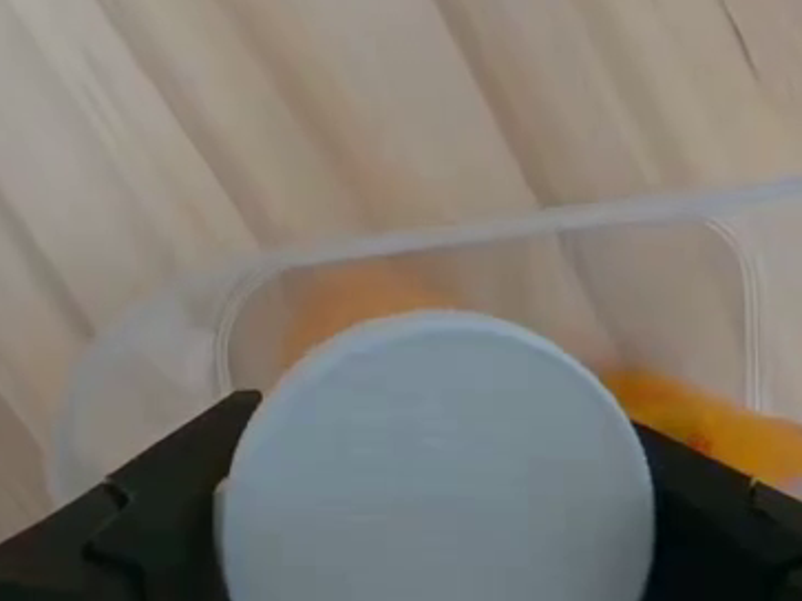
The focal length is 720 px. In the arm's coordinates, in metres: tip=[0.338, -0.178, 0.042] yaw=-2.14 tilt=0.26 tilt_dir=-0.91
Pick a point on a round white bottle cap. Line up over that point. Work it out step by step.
Round white bottle cap: pixel (434, 496)
Going straight down, the gripper lands at: (414, 419)
Error right in the picture ~ -0.005 m, after correcting for the viewing angle (in raw pixels, the point is right of the landing spot)
Error up in the picture ~ 0.003 m
Picture right, in the arm's axes = (cos(yaw), sin(yaw)) = (cos(-2.14), sin(-2.14)) = (-0.539, -0.842)
Picture up, in the arm's axes = (-sin(yaw), cos(yaw)) = (0.842, -0.539)
Move = error right * picture right + error up * picture up = -0.005 * (-0.539, -0.842) + 0.003 * (0.842, -0.539) = (0.005, 0.003) m
Target = tip + move = (0.338, -0.178) + (0.005, 0.003) = (0.343, -0.175) m
Distance to move = sqrt(0.005**2 + 0.003**2) = 0.006 m
Lined up to begin with (within 0.02 m)? 0.006 < 0.02, so yes
